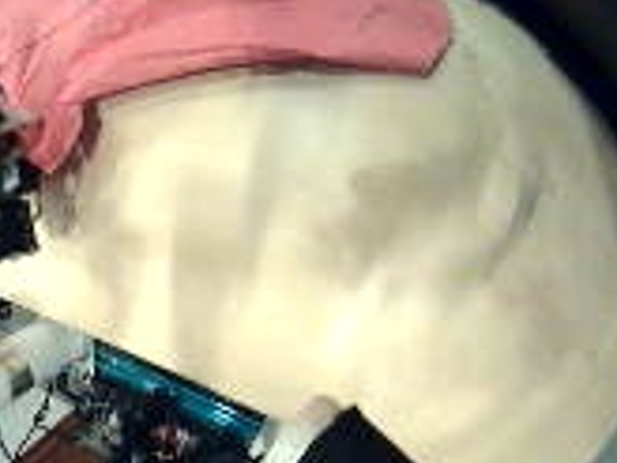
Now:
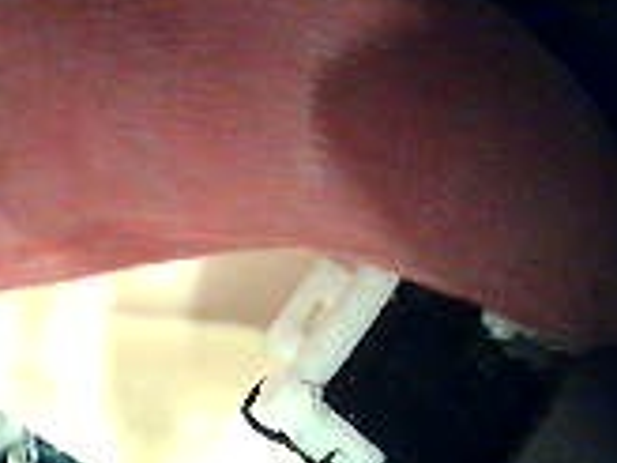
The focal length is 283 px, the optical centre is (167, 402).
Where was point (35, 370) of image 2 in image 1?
[105, 281]
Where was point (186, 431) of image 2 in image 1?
[224, 311]
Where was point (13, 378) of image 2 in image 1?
[83, 292]
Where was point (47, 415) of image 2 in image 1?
[112, 319]
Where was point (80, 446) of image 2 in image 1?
[140, 340]
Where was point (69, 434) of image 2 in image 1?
[131, 332]
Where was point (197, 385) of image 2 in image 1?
[232, 274]
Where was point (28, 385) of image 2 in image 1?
[97, 295]
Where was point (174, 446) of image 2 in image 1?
[216, 325]
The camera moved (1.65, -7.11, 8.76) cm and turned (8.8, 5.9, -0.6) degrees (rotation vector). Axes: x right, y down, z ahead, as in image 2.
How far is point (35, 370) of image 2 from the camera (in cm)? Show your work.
Match in image 1: (105, 281)
Lens distortion: too large to triangulate
Depth: about 26.1 cm
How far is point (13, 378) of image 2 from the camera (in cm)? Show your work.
Match in image 1: (83, 292)
Lens distortion: too large to triangulate
Depth: about 28.8 cm
